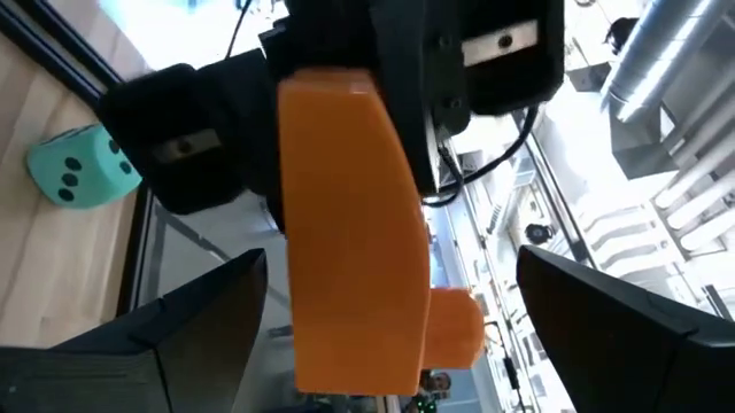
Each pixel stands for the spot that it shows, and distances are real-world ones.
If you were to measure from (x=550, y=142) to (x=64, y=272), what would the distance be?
4.43 metres

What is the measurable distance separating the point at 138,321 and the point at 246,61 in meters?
0.10

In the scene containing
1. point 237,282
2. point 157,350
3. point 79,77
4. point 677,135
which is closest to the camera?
point 157,350

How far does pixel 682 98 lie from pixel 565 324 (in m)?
3.93

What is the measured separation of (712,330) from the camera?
0.200 feet

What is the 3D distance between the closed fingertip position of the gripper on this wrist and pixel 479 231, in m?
5.53

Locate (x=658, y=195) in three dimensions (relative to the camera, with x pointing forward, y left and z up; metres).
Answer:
(3.192, -2.519, 0.079)

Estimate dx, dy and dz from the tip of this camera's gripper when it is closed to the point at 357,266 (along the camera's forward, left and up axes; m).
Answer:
(-0.017, 0.013, 0.003)

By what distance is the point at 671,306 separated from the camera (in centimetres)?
6.8

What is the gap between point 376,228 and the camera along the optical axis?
0.09 meters

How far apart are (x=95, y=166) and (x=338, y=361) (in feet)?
1.41

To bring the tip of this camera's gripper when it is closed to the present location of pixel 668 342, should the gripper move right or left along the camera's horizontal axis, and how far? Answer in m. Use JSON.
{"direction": "right", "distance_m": 0.039}

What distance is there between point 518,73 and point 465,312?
109 mm

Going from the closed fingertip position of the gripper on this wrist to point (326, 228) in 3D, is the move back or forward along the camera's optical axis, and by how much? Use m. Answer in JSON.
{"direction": "back", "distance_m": 0.022}

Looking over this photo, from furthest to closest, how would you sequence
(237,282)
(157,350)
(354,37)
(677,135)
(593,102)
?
(593,102) > (677,135) > (354,37) > (237,282) > (157,350)

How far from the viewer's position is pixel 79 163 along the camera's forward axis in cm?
40.5

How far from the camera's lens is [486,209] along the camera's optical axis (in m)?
5.34

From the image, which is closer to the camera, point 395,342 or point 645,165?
point 395,342

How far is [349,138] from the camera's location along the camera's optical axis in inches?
3.10

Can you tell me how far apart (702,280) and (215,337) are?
399.1 centimetres

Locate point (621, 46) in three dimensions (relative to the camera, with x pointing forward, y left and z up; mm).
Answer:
(3142, -2170, 1343)

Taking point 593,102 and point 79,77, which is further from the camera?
point 593,102

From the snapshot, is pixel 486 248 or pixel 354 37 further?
pixel 486 248

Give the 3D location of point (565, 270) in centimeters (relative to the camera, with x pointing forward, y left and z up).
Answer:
(8.7, -4.7, -1.5)

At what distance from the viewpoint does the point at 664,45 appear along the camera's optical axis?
100.89 inches

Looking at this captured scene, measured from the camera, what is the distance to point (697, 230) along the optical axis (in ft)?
9.71

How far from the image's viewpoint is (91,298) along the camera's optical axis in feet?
1.49
